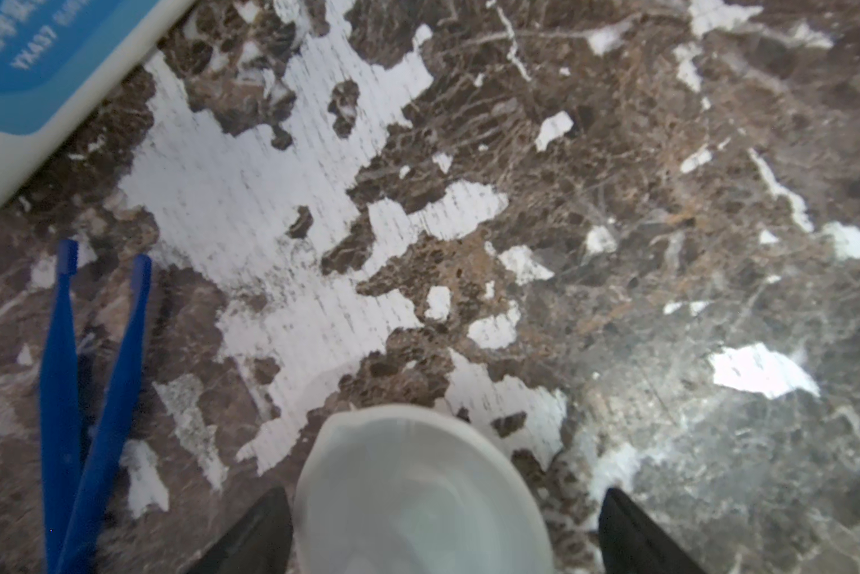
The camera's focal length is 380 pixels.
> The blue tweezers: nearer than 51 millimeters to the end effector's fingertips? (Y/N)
N
